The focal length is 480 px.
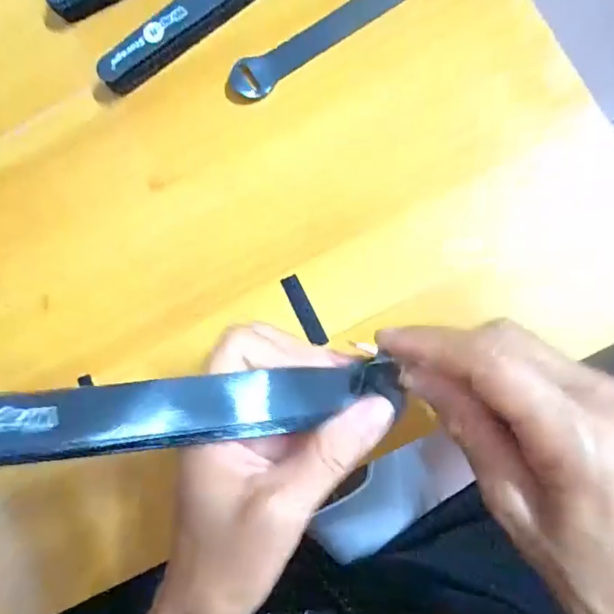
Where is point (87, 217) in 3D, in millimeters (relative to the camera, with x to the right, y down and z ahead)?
(-146, -59, 315)

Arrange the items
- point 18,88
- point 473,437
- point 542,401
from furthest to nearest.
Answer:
point 18,88 → point 473,437 → point 542,401

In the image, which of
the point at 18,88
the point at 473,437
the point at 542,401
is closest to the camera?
the point at 542,401

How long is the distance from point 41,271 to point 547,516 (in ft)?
1.031

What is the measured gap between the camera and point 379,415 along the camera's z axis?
19.2 centimetres

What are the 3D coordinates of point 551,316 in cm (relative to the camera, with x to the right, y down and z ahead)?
(15.4, 0.6, 30.1)

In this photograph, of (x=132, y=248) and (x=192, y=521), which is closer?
(x=192, y=521)

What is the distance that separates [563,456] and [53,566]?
0.745 meters

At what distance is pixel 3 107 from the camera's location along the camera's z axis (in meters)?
0.326

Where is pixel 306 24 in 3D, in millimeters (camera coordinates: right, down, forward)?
(0, -185, 312)

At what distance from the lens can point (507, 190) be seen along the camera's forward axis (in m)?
0.289

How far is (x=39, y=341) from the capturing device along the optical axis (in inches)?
12.17

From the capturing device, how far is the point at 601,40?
903mm

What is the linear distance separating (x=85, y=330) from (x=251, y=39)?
0.714ft

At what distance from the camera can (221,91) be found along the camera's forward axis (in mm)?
312

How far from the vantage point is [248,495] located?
18.5cm

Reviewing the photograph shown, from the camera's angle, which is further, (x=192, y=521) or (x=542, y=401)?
(x=192, y=521)

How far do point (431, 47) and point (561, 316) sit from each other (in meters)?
0.186

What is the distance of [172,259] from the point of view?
1.020 ft

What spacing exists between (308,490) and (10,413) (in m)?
0.106

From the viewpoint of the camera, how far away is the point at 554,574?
0.549 ft

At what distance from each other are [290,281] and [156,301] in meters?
0.088

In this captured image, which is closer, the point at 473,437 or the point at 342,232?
the point at 473,437
